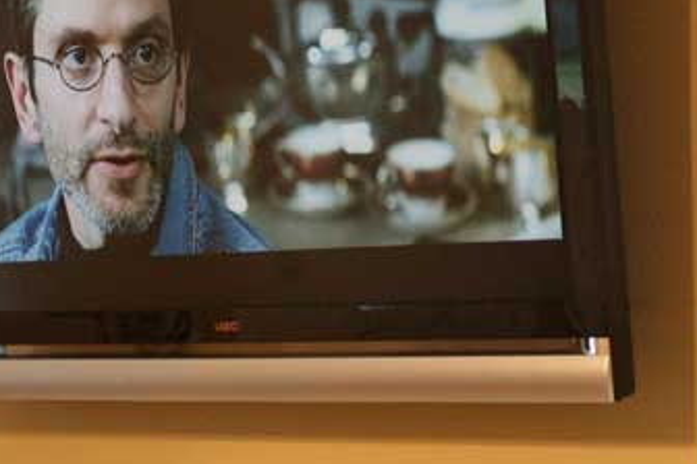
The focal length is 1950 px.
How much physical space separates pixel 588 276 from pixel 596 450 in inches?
11.9

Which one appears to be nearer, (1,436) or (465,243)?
(465,243)

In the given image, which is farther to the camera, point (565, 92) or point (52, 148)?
point (52, 148)

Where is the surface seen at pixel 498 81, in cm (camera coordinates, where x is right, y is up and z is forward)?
(22, 22, 285)

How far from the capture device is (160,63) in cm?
315

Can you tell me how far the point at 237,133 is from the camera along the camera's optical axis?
10.1ft

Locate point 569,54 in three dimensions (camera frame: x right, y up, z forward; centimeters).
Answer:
(31, 25, 278)

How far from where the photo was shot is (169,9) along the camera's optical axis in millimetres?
3137

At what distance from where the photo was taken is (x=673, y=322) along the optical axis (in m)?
2.89

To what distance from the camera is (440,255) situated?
2.92 meters

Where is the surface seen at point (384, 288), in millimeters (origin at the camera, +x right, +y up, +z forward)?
(55, -87, 2974)

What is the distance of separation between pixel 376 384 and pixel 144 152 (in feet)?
1.82

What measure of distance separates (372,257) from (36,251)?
0.66 meters

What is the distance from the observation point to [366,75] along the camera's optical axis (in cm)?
296

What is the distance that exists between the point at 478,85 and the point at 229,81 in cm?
44

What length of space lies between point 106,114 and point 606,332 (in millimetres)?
933

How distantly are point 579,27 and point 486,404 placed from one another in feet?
2.03

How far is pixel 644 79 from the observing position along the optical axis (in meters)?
2.92

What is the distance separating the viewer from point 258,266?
3093mm

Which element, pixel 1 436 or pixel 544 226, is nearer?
pixel 544 226

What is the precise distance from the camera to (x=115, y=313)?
10.6 feet
